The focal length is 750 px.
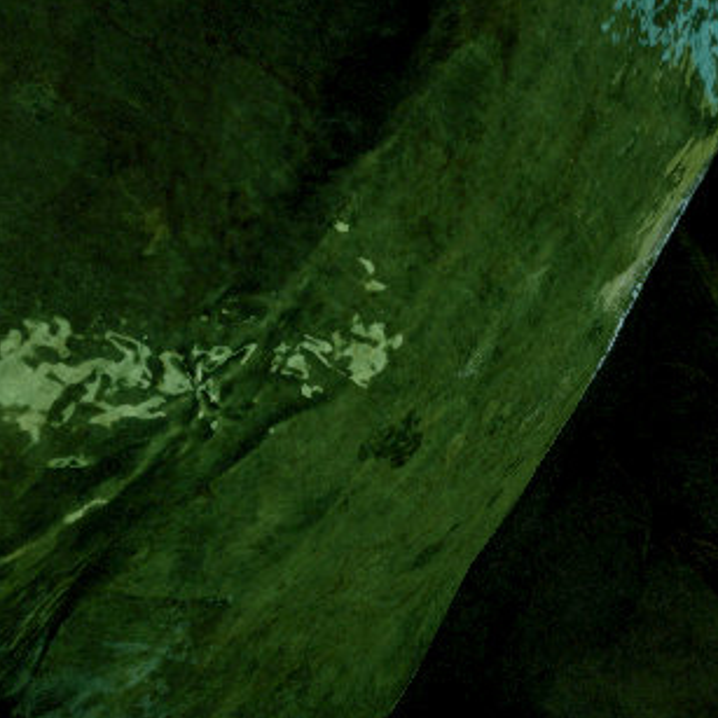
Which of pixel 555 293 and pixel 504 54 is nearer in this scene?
pixel 504 54

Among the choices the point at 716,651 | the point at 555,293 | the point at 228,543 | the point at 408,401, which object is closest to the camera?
the point at 228,543

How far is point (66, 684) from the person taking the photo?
1.58 meters

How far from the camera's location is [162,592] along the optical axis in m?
1.58

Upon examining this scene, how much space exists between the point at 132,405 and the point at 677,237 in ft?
19.8

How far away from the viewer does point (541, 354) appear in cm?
218

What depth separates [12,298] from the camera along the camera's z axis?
43.6 inches

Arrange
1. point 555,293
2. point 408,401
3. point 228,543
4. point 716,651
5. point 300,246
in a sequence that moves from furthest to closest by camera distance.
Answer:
point 716,651, point 555,293, point 408,401, point 228,543, point 300,246

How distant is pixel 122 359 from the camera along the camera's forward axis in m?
1.22

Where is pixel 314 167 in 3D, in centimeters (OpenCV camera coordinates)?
(-9, -35, 138)

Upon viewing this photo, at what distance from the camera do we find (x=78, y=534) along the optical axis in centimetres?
137

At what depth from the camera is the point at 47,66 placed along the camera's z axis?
1118 mm

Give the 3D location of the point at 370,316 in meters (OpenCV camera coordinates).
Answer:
(0.02, -0.08, 1.54)

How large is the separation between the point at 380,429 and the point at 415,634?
1.46 meters

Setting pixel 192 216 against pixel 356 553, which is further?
pixel 356 553

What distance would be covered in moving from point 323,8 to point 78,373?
2.62 ft

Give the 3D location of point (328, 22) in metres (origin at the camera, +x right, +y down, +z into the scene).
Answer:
(-0.06, -0.61, 1.40)

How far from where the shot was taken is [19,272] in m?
1.11

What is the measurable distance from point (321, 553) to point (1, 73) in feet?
4.36

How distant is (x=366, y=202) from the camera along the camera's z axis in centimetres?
142

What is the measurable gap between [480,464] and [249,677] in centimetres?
93

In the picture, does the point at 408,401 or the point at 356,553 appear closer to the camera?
the point at 408,401

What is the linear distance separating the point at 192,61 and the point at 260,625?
1.41m
